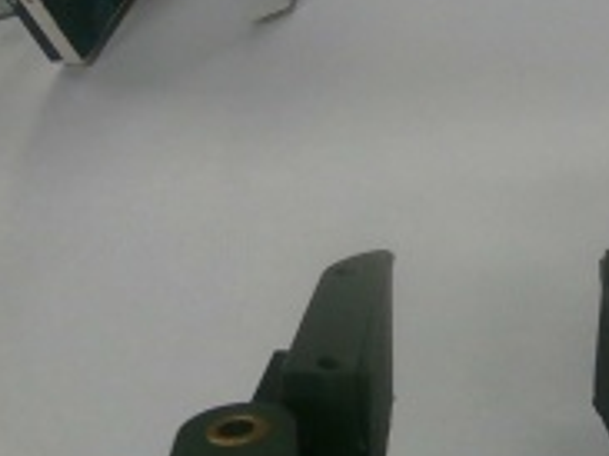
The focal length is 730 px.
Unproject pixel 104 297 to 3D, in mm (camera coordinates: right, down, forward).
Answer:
(-54, 20, 214)

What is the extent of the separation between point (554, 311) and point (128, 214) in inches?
5.48

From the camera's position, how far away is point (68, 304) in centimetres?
22.0

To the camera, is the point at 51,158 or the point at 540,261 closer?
the point at 540,261

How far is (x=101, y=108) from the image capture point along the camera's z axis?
28.3 cm

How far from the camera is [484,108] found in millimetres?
187

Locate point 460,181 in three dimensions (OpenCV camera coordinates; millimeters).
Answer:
(39, -12, 177)

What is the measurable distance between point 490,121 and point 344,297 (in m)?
0.11

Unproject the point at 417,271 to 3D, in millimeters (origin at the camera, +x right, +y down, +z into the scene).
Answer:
(27, 10, 167)

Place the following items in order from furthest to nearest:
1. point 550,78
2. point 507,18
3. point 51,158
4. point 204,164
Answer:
point 51,158 > point 204,164 > point 507,18 > point 550,78

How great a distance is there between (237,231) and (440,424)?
0.09m

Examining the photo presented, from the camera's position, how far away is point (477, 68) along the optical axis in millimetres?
196

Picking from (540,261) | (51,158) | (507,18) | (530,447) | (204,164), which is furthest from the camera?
(51,158)

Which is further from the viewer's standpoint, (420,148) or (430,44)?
(430,44)

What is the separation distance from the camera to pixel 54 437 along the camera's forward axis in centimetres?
19.2

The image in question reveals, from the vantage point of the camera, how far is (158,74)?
0.914ft

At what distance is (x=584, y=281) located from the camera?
14.3 centimetres

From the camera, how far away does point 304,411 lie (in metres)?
0.07

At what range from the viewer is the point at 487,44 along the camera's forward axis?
199mm

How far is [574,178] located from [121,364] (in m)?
0.12

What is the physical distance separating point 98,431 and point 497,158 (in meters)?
0.12

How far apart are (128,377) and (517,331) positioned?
0.10m

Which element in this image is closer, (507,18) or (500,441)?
(500,441)
